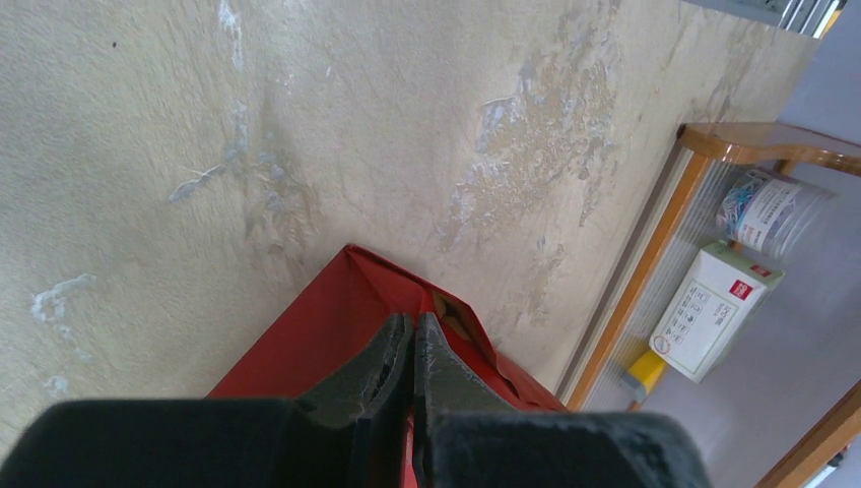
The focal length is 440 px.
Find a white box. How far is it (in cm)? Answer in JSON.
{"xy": [727, 284], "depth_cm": 34.7}
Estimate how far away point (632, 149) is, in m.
0.257
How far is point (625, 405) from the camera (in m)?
0.526
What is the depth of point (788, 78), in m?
0.332
